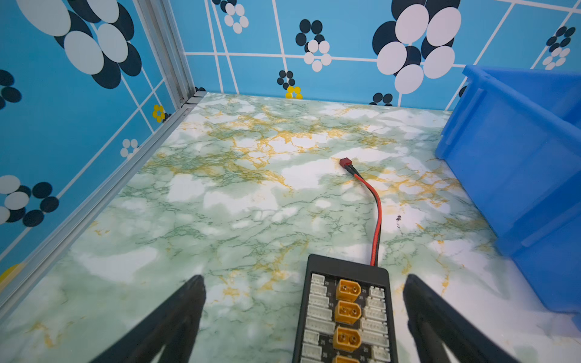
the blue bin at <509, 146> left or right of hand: right
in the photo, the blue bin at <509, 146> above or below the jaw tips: above
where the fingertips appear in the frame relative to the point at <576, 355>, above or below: above
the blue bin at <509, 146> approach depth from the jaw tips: 0.13 m
